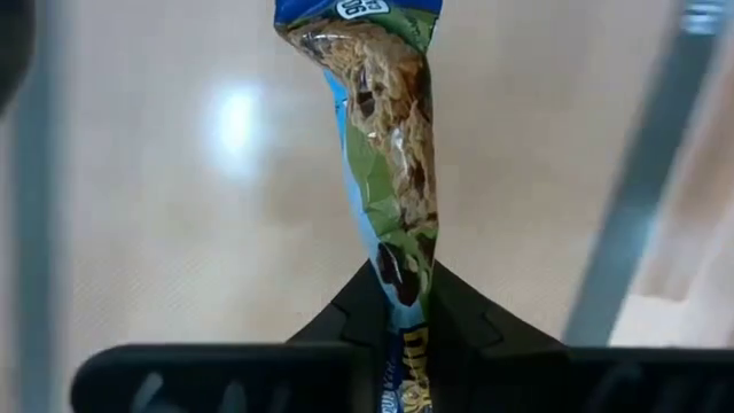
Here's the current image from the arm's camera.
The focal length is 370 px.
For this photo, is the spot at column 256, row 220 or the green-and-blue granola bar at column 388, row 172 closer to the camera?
The green-and-blue granola bar at column 388, row 172 is the nearer one.
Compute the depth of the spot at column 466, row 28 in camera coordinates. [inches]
It's about 5.8 in away.
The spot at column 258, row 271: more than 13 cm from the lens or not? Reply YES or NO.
YES
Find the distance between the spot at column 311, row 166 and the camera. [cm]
The depth is 16.0 cm.
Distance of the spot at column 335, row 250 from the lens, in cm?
It's roughly 16.9 cm from the lens.
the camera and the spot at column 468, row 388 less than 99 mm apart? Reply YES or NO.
YES
